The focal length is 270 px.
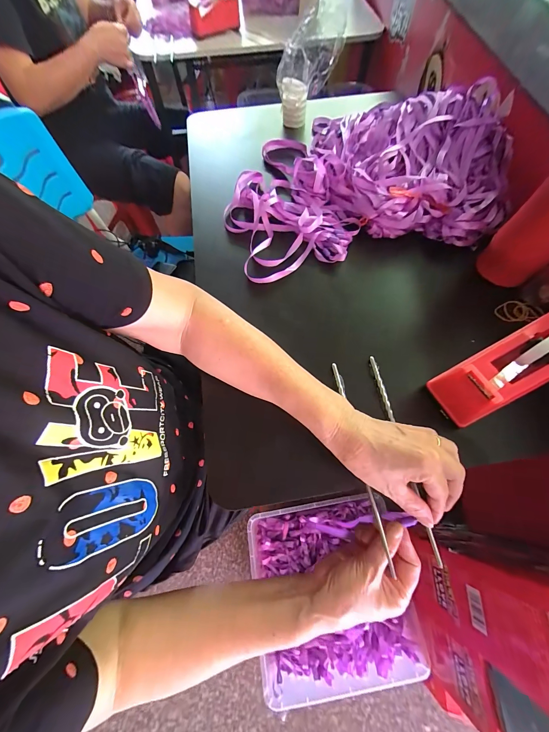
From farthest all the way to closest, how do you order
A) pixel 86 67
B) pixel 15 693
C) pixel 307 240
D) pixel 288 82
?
1. pixel 86 67
2. pixel 288 82
3. pixel 307 240
4. pixel 15 693

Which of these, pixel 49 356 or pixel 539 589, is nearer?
pixel 49 356

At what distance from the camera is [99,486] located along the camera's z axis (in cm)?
21.4

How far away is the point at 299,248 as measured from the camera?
0.441 metres

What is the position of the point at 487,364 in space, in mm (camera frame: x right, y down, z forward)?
(229, -2, 296)

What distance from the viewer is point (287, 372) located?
0.284 m

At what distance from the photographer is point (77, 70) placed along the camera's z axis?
0.807 m

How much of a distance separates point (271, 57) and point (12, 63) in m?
0.750

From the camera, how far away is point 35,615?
159 millimetres

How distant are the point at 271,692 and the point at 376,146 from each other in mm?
983

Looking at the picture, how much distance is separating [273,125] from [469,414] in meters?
0.709

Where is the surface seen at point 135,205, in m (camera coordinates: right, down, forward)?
(-0.531, -0.612, 1.047)

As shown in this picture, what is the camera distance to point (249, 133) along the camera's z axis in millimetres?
603

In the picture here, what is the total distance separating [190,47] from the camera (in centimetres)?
89.1

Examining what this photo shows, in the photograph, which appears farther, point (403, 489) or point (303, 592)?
point (303, 592)

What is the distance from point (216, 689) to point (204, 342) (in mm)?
1068

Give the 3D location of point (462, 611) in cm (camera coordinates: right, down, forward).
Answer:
(26.1, 34.1, 38.2)

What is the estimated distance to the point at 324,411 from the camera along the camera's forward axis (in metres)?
0.268

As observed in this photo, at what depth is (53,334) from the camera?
0.621 feet

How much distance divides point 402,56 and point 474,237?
912mm

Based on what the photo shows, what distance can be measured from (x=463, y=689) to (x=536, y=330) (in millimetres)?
518

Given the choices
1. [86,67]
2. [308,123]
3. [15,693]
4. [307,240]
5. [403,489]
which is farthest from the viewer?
[86,67]

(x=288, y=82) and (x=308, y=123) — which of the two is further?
(x=308, y=123)
